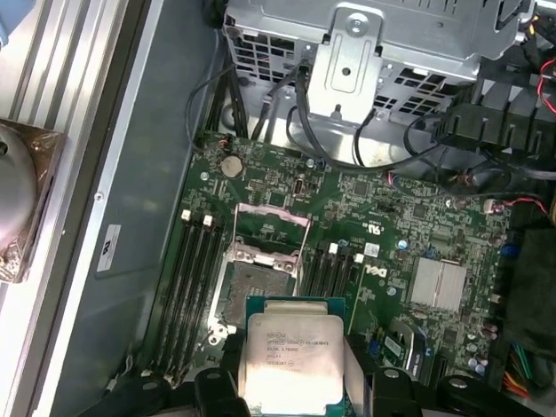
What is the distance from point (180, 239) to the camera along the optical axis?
1.077 ft

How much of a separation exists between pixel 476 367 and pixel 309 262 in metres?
0.176

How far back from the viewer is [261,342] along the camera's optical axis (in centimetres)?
15.4

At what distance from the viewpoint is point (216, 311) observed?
32.3 centimetres

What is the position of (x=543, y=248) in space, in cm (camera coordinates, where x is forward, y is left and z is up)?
(27.6, -20.9, -3.2)

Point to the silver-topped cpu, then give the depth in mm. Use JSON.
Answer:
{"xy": [291, 365], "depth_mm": 152}

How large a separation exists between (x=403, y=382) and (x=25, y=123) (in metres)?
0.423

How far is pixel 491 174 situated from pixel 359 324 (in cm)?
19.1

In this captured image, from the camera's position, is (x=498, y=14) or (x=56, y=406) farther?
(x=498, y=14)

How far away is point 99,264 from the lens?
213mm

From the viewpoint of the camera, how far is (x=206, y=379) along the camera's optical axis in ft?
0.355

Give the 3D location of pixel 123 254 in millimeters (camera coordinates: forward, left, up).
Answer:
(244, 108, -32)

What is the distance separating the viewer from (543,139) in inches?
10.20

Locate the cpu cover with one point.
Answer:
[273,211]

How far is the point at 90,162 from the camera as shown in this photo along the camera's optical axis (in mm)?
185

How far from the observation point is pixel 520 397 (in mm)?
287

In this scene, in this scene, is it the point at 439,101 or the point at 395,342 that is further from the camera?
the point at 439,101

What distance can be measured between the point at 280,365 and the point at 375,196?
0.709 ft
